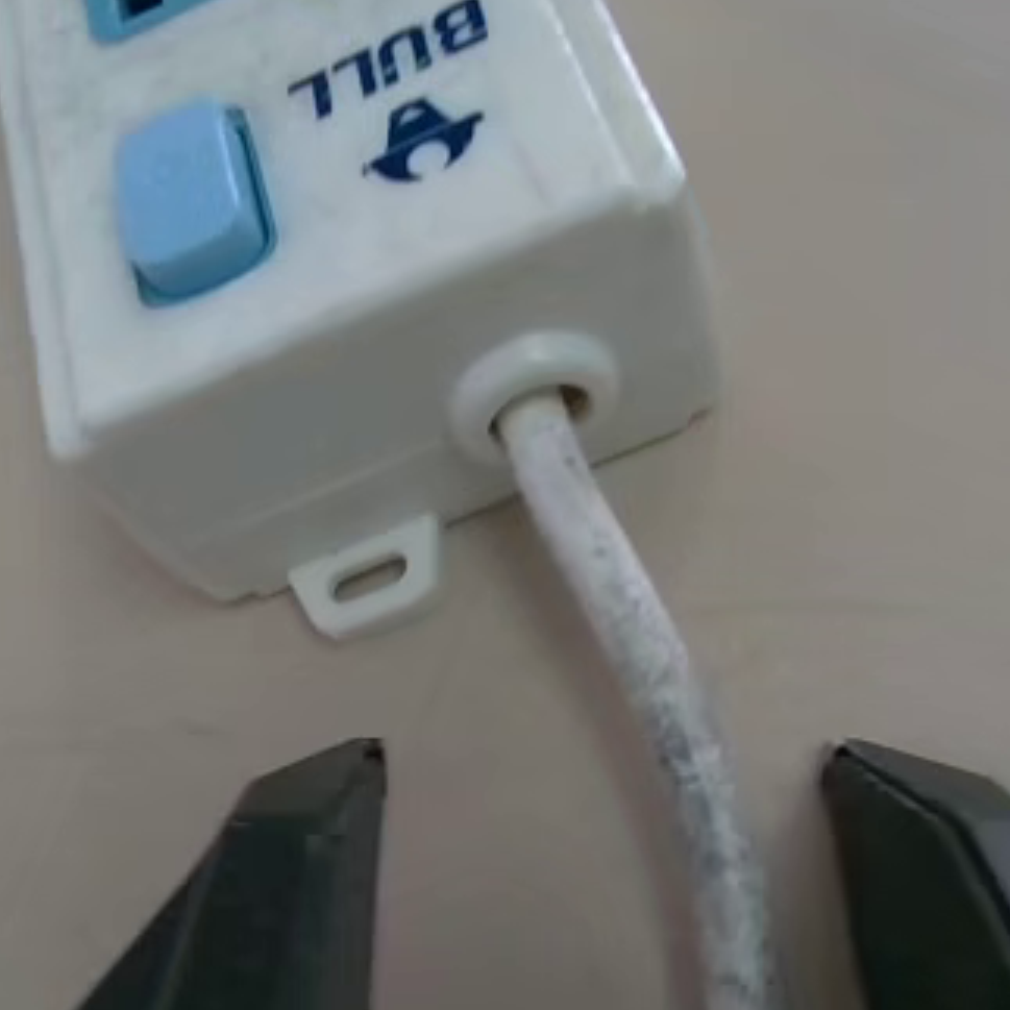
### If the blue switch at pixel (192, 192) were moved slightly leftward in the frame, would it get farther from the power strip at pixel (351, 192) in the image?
yes

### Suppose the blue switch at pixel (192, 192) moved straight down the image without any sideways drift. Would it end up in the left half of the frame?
yes

